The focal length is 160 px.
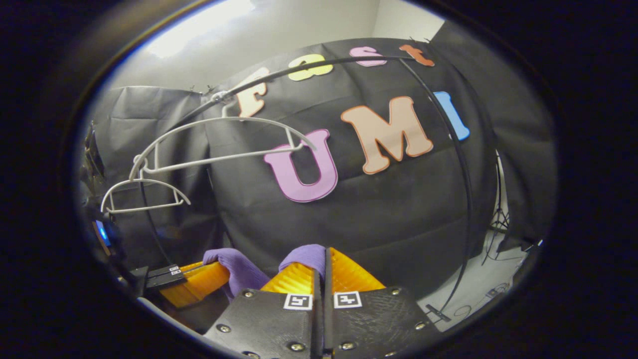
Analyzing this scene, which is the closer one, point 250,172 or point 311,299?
point 311,299

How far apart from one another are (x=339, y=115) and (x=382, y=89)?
0.256 meters

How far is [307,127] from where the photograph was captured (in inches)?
23.61

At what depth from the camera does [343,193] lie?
59.1cm

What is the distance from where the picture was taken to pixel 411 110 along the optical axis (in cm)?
52.1

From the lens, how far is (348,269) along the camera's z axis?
99mm

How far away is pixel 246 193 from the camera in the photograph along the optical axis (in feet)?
2.183

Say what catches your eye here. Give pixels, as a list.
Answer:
- purple cloth [309, 255]
- pale floor [478, 294]
- black rail [466, 171]
- tripod [498, 214]

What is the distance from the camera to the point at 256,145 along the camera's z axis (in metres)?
0.654

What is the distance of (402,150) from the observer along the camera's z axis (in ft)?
1.770

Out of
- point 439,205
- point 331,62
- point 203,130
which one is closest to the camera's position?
point 331,62

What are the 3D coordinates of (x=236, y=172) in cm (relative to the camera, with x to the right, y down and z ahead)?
(-37.4, -5.7, 64.3)

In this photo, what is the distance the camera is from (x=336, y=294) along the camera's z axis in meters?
0.065

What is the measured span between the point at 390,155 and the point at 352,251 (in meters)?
0.452

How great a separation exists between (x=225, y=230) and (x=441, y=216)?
3.256 ft

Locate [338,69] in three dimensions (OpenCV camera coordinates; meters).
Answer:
(0.089, -0.627, 0.579)

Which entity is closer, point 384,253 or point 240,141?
point 384,253

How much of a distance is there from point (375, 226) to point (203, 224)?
741 mm
